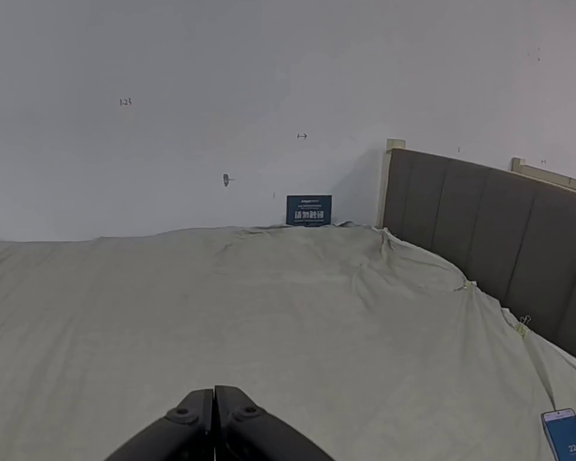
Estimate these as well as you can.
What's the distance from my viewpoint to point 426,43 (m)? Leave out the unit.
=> 1.195
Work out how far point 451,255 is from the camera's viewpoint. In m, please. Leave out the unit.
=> 0.843
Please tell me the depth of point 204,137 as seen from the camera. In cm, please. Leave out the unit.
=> 108.5
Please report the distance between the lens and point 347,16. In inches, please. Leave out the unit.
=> 42.9
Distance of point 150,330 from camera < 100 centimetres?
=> Yes.
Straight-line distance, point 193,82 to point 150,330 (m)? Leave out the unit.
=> 0.831
